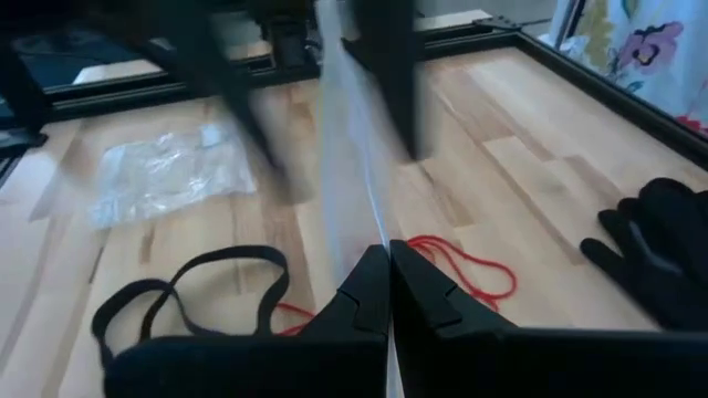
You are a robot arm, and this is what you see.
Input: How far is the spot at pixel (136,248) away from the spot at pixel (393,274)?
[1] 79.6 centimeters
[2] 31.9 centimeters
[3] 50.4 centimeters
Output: [2] 31.9 centimeters
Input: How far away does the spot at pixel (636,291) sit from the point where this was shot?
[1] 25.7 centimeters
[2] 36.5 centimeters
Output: [1] 25.7 centimeters
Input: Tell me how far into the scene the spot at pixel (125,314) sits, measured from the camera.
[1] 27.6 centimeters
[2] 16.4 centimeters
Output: [1] 27.6 centimeters
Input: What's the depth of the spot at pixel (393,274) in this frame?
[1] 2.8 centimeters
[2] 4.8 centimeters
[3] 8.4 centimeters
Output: [3] 8.4 centimeters
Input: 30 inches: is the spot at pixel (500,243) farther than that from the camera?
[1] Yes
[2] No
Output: [2] No
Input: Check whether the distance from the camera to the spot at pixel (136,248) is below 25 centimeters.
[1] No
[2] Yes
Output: [1] No
